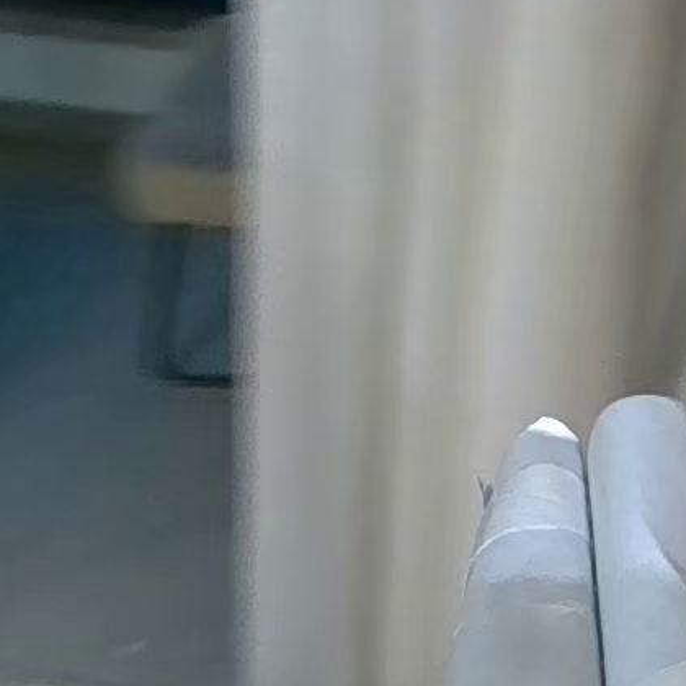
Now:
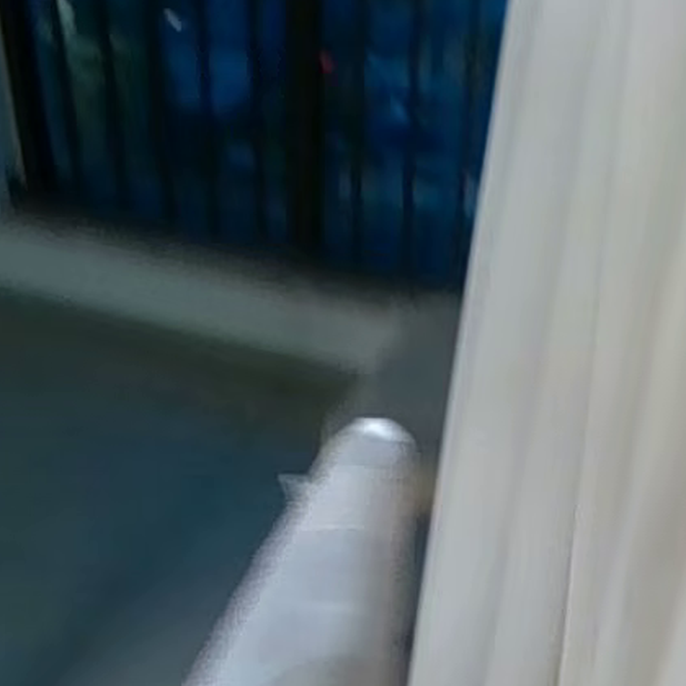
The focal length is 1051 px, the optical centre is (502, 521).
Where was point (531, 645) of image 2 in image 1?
[369, 90]
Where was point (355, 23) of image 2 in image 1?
out of view
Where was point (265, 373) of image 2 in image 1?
[46, 131]
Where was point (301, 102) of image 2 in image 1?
out of view
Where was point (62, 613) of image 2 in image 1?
out of view
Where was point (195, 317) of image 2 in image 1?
out of view
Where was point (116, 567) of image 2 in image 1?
out of view
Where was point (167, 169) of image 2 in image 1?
out of view
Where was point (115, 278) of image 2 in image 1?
out of view
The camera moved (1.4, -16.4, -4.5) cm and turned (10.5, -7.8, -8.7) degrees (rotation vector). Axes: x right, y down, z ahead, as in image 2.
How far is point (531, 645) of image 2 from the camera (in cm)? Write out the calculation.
Same point in image 1: (369, 90)
Lens distortion: small
Without the rotation = (369, 90) rotated by (-10.5, 7.8, 8.7) degrees = (565, 299)
Parallax in y = 299 − 645 = -346 px
Pixels from centre = 299 − 521 = -222 px
Depth = (focal length × move down − pixels from centre × move ahead) / parallax = (1051 × (-16.4) − (-222) × (-4.5)) / (-346) = (-17236.4 − 999) / (-346) = -18235.4 / (-346) = 52.7 cm
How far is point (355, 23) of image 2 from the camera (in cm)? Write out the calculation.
Same point in image 1: out of view, so can't triangulate
Depth ≈ 211.1 cm
